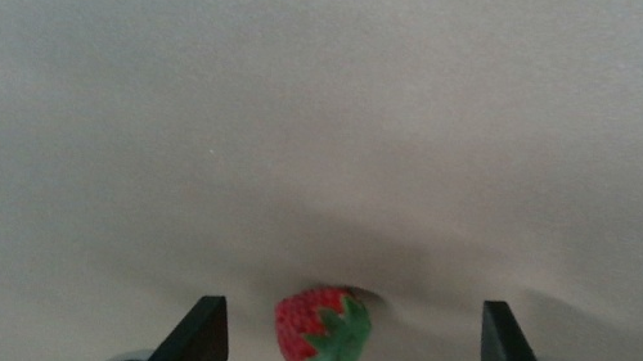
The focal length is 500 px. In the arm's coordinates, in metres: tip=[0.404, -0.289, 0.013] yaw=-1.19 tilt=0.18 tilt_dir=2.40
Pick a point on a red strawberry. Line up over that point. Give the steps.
Red strawberry: pixel (323, 323)
Going straight down, the gripper lands at: (355, 331)
Gap right in the image ≈ -0.010 m
Gap up in the image ≈ 0.005 m
Image right, in the arm's axes = (cos(yaw), sin(yaw)) = (cos(-1.19), sin(-1.19)) = (0.372, -0.928)
Image up, in the arm's axes = (-sin(yaw), cos(yaw)) = (0.928, 0.372)
Move = gap right * image right + gap up * image up = -0.010 * (0.372, -0.928) + 0.005 * (0.928, 0.372) = (0.001, 0.011) m
Target = tip + move = (0.404, -0.289) + (0.001, 0.011) = (0.405, -0.278) m
Distance to move = sqrt(0.001^2 + 0.011^2) = 0.011 m
Lined up to begin with (within 0.02 m)? 0.011 < 0.02, so yes
